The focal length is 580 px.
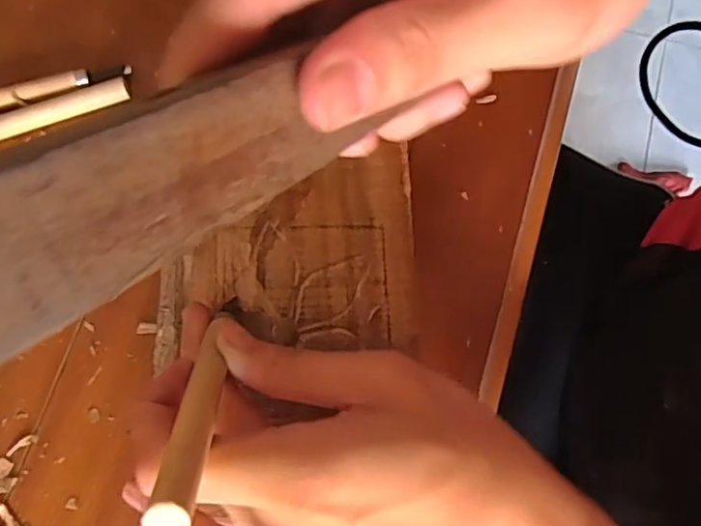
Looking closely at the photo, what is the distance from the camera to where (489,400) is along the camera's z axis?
0.281 m

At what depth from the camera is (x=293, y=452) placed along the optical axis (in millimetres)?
165

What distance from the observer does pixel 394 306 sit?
0.830 feet

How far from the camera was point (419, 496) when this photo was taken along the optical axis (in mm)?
168

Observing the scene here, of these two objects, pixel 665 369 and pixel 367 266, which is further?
pixel 665 369

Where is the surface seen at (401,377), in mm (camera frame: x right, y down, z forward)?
(17, 38, 195)

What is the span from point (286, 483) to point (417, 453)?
3.9 centimetres

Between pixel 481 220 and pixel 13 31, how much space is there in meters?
0.291

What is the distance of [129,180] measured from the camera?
0.317 feet

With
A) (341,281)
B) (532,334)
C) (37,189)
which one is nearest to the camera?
(37,189)

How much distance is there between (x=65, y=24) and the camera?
33.0cm

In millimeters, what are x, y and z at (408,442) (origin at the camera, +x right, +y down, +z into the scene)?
(17, 53, 172)

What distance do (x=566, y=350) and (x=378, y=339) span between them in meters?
0.180

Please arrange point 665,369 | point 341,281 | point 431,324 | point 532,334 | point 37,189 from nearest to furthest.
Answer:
point 37,189, point 341,281, point 431,324, point 665,369, point 532,334

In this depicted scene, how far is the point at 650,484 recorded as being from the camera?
1.067 ft

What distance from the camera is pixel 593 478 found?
0.338 m

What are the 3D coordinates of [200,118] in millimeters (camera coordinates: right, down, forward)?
(-28, -27, 106)

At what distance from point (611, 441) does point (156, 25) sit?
35.5 centimetres

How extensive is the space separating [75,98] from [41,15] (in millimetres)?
67

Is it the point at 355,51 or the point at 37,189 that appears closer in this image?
the point at 37,189

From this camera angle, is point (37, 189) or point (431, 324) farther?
point (431, 324)

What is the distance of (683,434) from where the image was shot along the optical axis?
332 millimetres
